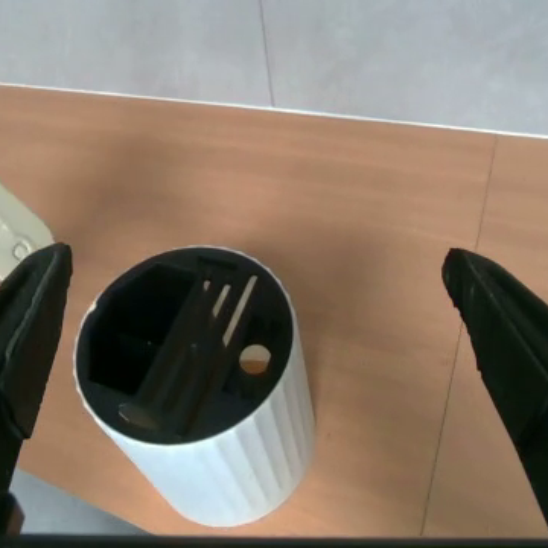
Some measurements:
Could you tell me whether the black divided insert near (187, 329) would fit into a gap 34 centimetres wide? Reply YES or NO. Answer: YES.
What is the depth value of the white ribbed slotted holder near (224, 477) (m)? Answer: 0.324 metres.
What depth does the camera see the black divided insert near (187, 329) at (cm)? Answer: The camera is 32.6 centimetres from the black divided insert near (187, 329).
